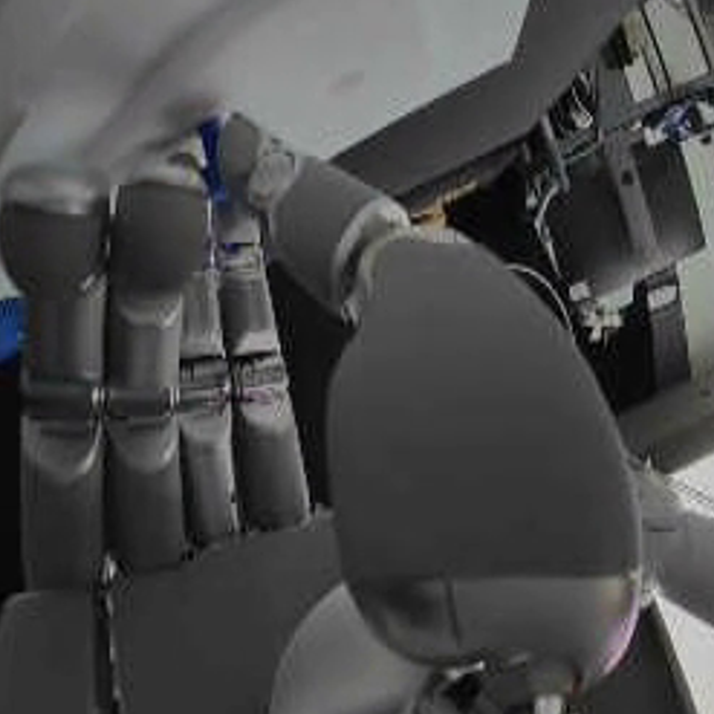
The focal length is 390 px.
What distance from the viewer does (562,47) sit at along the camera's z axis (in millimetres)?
209

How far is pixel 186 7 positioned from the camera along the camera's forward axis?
6.2cm

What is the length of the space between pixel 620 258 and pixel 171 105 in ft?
4.54

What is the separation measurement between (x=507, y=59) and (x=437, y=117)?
0.07m

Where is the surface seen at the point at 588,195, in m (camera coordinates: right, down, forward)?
(0.787, -0.407, 1.138)

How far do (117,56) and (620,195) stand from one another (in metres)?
1.37

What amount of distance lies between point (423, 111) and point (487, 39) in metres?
0.08

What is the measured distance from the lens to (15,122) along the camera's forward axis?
6.2 centimetres

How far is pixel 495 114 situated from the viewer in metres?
0.34

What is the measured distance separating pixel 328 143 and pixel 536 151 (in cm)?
135.1

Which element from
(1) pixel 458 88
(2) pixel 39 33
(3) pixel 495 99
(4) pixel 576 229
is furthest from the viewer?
(4) pixel 576 229

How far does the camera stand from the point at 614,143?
1011 mm

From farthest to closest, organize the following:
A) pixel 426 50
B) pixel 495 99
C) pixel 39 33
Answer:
1. pixel 495 99
2. pixel 426 50
3. pixel 39 33

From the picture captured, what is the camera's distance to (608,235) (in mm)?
1117

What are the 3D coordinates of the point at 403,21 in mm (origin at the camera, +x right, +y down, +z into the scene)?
(18, -86, 107)

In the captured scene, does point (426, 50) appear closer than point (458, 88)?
Yes

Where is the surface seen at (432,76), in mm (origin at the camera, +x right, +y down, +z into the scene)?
(40, -109, 169)

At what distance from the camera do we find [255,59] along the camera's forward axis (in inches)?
3.53

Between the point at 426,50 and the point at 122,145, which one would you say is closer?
the point at 122,145

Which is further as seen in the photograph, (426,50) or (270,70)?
(426,50)

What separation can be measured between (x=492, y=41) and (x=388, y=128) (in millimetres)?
91

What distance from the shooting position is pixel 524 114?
0.39 m

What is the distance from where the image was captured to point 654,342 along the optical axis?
8.845 feet
